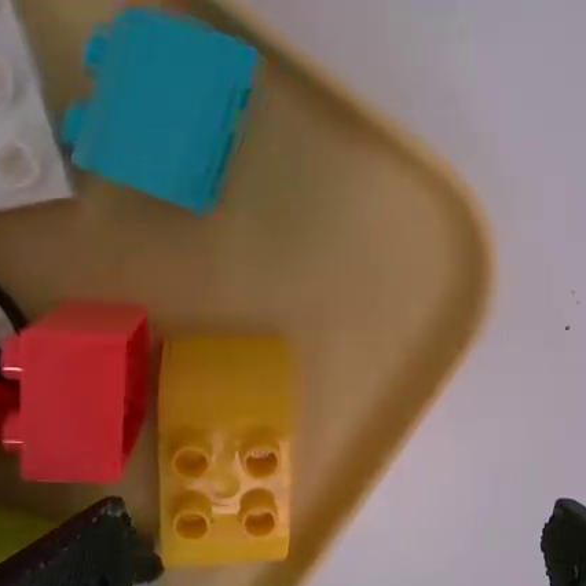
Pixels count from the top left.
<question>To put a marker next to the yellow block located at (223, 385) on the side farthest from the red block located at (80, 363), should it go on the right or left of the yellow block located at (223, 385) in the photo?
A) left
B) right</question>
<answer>B</answer>
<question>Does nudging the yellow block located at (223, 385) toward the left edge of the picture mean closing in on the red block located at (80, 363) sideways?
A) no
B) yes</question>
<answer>B</answer>
